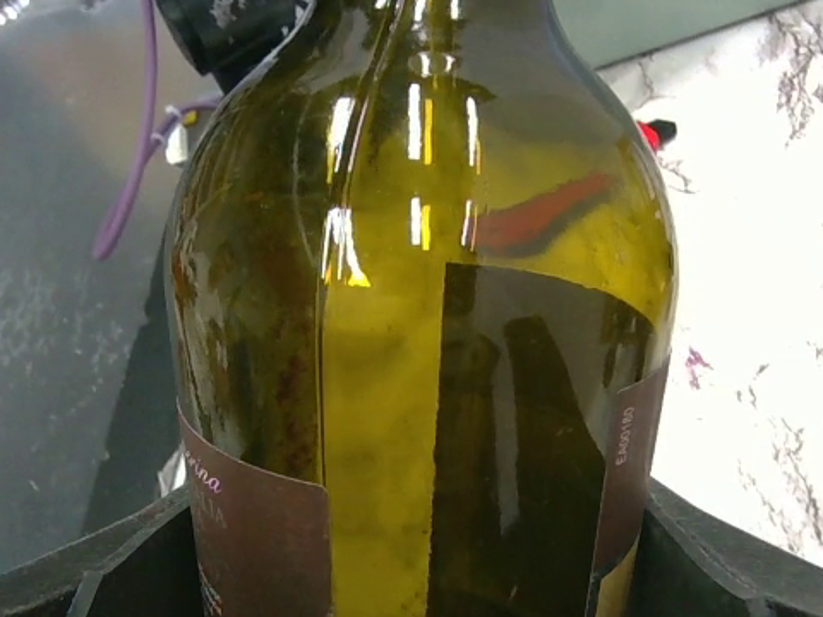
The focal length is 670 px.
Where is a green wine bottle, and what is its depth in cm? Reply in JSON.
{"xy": [424, 280], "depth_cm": 7.0}
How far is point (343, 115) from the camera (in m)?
0.07
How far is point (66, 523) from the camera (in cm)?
39.7
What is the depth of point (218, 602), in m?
0.09
